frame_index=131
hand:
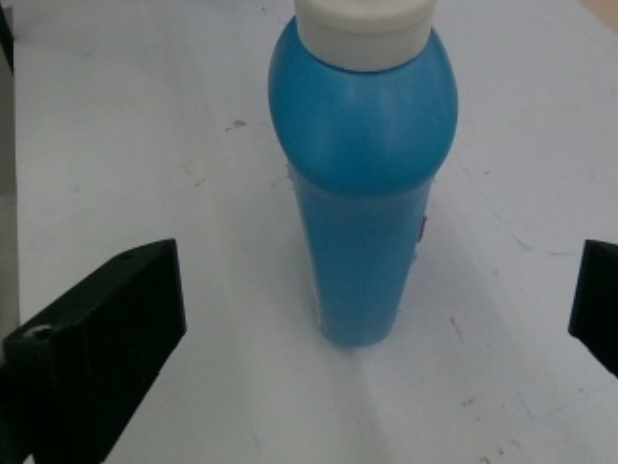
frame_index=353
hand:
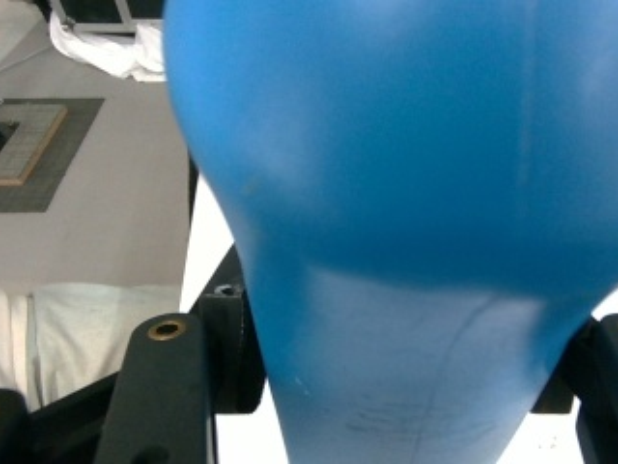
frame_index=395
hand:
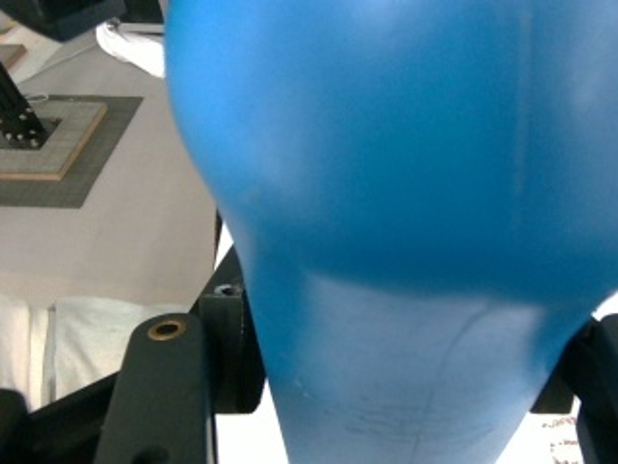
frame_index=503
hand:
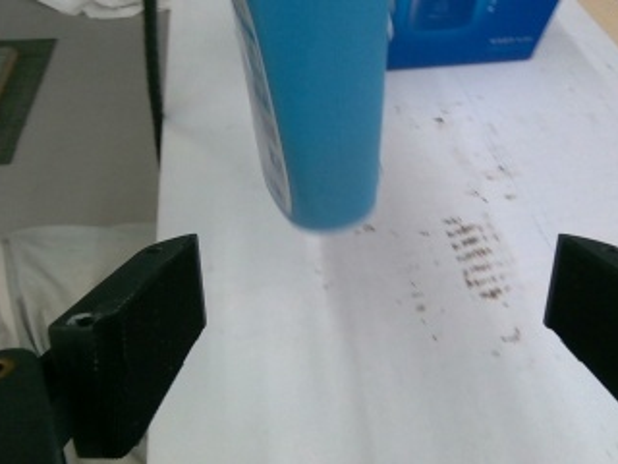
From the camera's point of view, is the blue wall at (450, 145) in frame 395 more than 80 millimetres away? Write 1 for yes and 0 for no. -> 0
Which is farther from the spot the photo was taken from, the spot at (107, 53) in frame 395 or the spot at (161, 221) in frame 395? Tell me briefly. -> The spot at (107, 53) in frame 395.
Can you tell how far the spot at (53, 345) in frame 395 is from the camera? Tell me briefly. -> 419 millimetres or so.
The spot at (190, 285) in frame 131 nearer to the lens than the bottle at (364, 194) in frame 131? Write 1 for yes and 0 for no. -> 0
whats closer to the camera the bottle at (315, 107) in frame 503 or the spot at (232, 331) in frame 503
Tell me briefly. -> The bottle at (315, 107) in frame 503 is nearer.
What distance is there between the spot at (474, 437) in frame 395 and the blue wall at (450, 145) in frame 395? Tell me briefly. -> Around 62 millimetres.
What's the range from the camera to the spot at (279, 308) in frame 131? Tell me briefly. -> The depth is 251 millimetres.
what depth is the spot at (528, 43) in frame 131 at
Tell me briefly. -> I'd estimate 352 millimetres.
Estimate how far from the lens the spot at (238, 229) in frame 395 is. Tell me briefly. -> It's roughly 53 millimetres from the lens.
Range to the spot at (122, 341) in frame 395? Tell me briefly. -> Close to 425 millimetres.
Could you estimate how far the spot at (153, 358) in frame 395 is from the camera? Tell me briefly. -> The spot at (153, 358) in frame 395 sits about 66 millimetres away.
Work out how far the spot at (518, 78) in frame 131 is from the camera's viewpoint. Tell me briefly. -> I'd estimate 332 millimetres.
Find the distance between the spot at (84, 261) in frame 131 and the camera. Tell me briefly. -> It's about 276 millimetres away.
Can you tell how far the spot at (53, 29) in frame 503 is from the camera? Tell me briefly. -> Its depth is about 1598 millimetres.
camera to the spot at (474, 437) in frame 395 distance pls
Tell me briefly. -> That's 77 millimetres.
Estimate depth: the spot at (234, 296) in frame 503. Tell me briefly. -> The camera is 301 millimetres from the spot at (234, 296) in frame 503.
